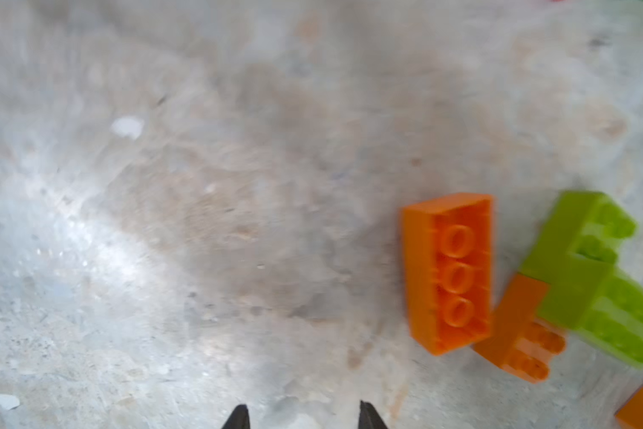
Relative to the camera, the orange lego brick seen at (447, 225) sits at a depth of 12 cm.
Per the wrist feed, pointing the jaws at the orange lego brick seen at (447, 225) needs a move up.
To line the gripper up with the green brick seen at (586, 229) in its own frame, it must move 3 cm up.
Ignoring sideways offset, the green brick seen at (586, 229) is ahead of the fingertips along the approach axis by 7 cm.
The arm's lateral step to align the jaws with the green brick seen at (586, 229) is 14 cm to the right.
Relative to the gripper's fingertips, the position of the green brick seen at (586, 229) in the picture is higher.
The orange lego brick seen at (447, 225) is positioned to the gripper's right.
